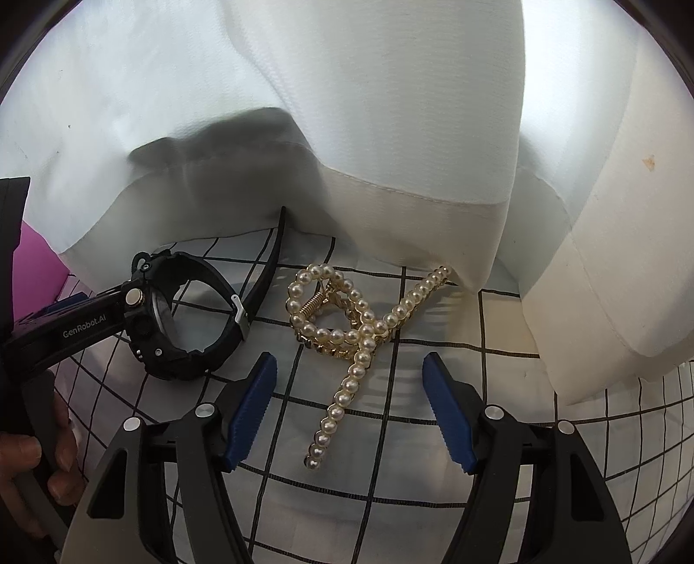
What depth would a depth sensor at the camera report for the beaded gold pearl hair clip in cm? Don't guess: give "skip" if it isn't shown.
12.0 cm.
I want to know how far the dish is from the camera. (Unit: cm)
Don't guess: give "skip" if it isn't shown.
skip
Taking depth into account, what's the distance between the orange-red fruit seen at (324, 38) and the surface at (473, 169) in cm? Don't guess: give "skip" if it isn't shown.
skip
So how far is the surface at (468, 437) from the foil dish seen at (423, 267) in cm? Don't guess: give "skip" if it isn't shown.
skip
